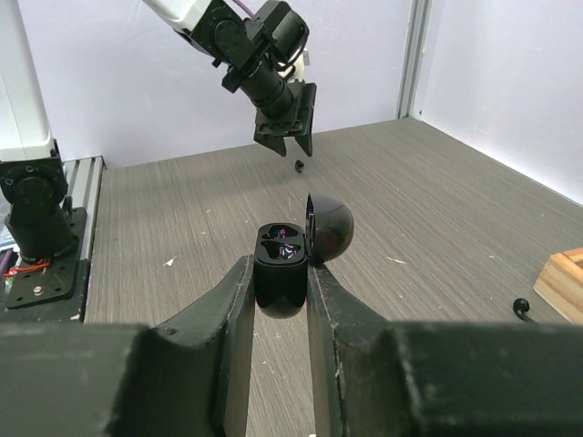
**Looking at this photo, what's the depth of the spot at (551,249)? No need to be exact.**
around 463 millimetres

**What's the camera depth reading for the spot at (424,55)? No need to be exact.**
around 815 millimetres

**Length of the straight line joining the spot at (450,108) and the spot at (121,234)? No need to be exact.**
around 714 millimetres

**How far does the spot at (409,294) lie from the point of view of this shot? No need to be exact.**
around 408 millimetres

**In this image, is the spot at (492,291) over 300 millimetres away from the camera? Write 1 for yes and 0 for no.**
1

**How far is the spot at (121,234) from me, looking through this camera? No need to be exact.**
around 516 millimetres

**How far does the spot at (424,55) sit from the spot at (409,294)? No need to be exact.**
around 644 millimetres

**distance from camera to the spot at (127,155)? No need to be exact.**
around 752 millimetres

